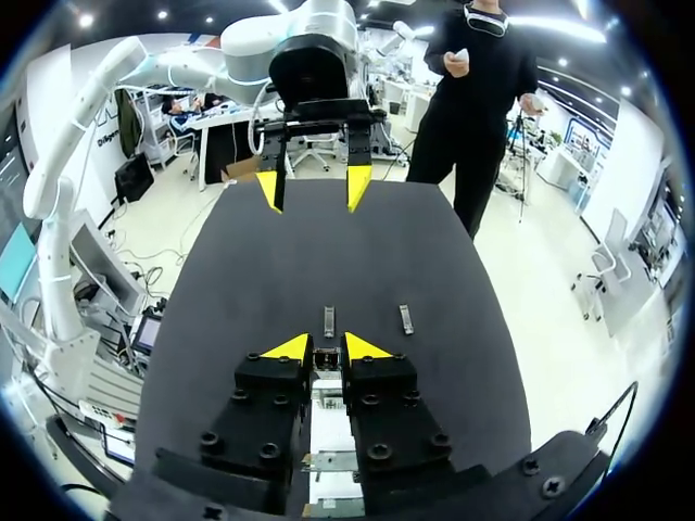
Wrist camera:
What is the Euclidean distance between the surface at x=512, y=205 and the surface at x=355, y=393? (Unit: cm)
287
Checking: how far is the small dark optical module located at x=327, y=356 from my camera right now? (Unit: cm)
11
What's the length of the vector from the small dark optical module located at x=327, y=356 to the surface at x=491, y=264? (Unit: cm)
179
Distance from camera: which is greater, the surface at x=512, y=205 or the surface at x=202, y=341?
surface at x=512, y=205
